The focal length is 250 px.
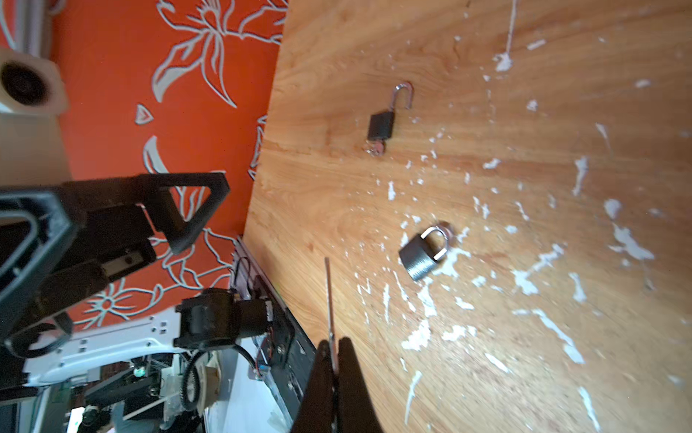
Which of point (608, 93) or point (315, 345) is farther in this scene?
point (315, 345)

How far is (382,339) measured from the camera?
26.8cm

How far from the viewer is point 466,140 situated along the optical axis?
0.719ft

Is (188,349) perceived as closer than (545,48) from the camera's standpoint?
No

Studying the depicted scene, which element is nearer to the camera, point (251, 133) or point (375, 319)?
point (375, 319)

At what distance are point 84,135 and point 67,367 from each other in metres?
0.415

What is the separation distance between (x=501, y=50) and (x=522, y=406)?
246mm

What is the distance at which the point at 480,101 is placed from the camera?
0.213 metres

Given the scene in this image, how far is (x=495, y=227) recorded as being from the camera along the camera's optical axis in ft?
0.640

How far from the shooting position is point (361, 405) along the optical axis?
0.212 ft

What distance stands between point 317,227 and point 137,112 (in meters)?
0.496

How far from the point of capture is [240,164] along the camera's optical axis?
2.230 feet

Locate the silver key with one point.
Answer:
(329, 302)

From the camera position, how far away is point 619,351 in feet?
0.468

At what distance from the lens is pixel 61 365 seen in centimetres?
32.8

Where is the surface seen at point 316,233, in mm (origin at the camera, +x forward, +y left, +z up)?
(390, 48, -24)

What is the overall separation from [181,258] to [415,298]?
66.1 centimetres

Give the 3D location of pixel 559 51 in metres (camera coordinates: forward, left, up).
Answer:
(0.175, -0.147, 0.107)
